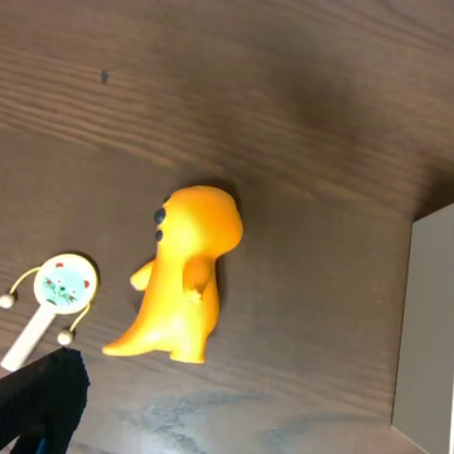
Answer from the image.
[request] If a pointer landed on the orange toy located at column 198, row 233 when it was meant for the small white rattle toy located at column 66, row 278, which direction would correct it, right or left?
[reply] left
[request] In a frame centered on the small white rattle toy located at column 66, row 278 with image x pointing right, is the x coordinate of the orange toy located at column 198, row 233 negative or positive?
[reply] positive
